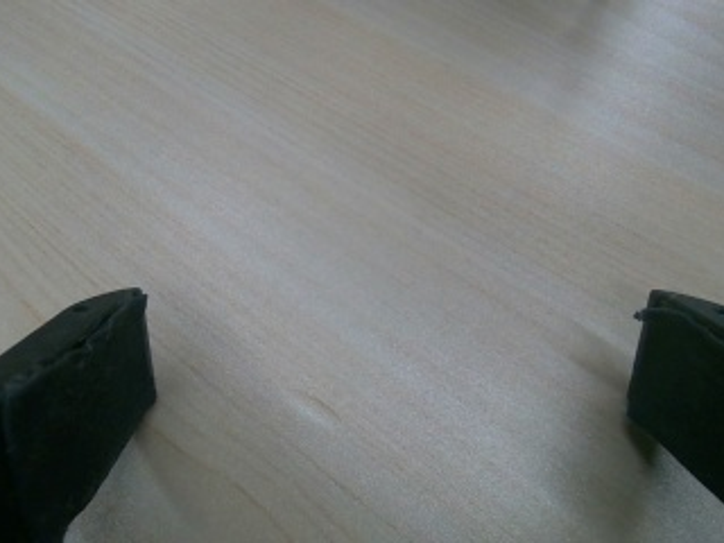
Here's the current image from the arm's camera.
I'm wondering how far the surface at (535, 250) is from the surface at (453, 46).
69 millimetres.

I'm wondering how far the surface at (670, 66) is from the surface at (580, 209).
60 millimetres.

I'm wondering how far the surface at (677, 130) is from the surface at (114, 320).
141 millimetres.

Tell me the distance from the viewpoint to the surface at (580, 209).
119 millimetres.

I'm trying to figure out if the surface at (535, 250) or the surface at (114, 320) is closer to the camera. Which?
The surface at (114, 320).

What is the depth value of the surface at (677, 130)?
131 millimetres.

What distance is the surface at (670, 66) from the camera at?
142 millimetres.

